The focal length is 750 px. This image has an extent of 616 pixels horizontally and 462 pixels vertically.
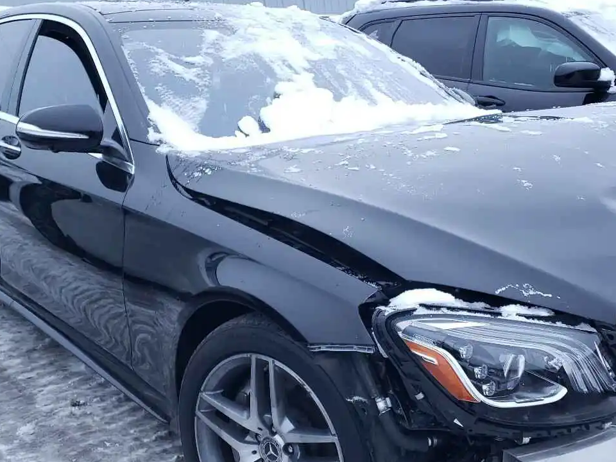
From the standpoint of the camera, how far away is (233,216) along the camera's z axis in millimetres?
2210

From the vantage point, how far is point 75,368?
3760 mm

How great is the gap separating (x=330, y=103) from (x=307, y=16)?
91cm

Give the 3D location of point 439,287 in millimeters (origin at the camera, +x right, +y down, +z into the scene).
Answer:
(314, 136, 1783)

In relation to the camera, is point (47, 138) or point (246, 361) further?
point (47, 138)

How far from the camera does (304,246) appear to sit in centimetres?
200

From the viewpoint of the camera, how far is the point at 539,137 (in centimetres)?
253

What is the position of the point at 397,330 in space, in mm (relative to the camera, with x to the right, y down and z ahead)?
(211, 235, 1752)

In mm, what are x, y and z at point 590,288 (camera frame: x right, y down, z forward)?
(665, 135, 1744)

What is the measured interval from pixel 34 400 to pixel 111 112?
57.9 inches

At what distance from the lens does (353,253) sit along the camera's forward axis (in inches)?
75.0

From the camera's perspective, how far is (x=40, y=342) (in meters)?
4.09

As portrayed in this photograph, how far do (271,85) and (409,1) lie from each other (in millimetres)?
3541

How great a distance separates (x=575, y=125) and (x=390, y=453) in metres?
1.48

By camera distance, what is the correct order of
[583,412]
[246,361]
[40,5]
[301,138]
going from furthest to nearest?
[40,5] > [301,138] > [246,361] > [583,412]

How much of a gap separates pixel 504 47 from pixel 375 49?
2011mm

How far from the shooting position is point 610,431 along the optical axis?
175 cm

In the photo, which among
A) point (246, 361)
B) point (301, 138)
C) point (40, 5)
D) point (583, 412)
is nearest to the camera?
point (583, 412)

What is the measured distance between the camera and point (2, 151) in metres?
3.47

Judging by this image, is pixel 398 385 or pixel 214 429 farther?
pixel 214 429

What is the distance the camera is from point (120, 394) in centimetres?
348

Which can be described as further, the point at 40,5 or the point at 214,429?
the point at 40,5

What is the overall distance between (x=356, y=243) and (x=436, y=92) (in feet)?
5.84
